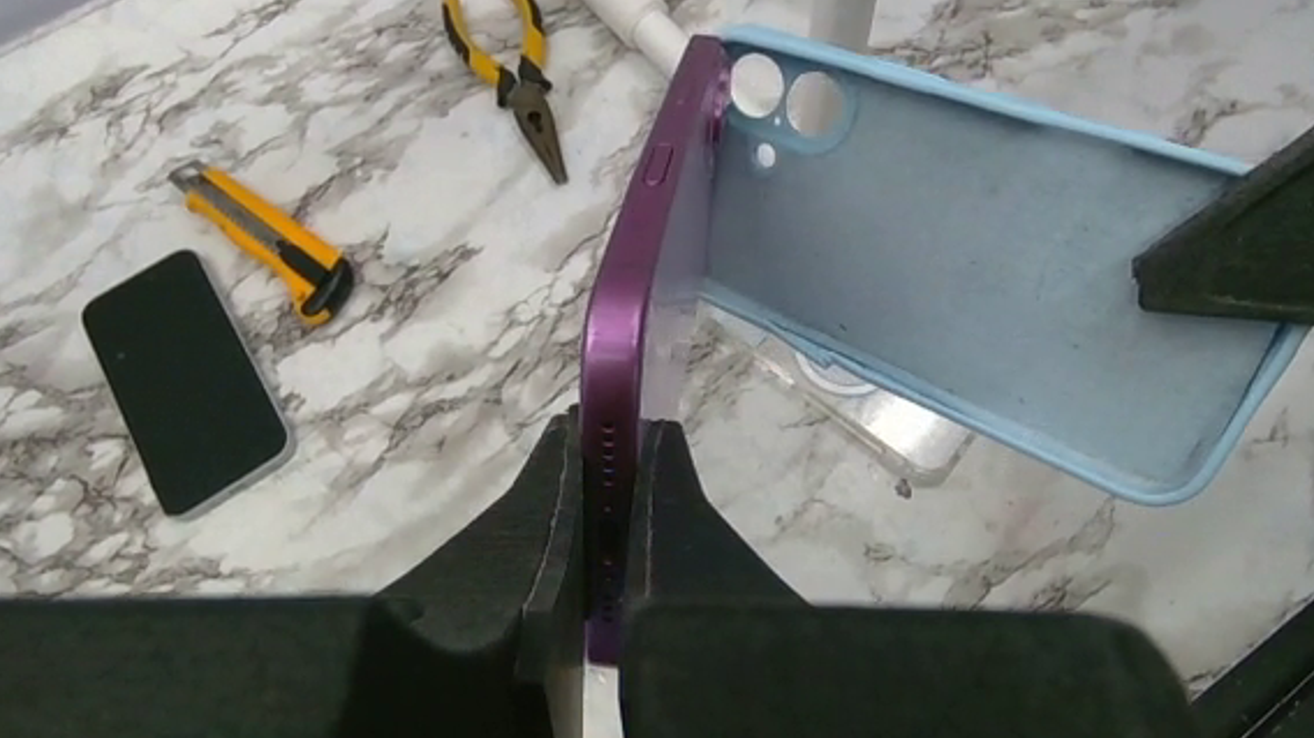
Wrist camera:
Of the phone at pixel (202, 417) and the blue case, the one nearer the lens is the blue case.
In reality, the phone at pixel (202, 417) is 3 inches wide.
